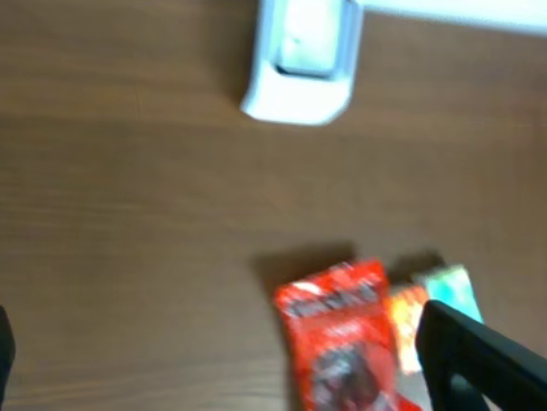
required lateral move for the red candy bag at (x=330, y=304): Right.
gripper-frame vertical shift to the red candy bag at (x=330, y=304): Down 21.6cm.
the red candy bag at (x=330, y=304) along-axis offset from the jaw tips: 24.1cm.
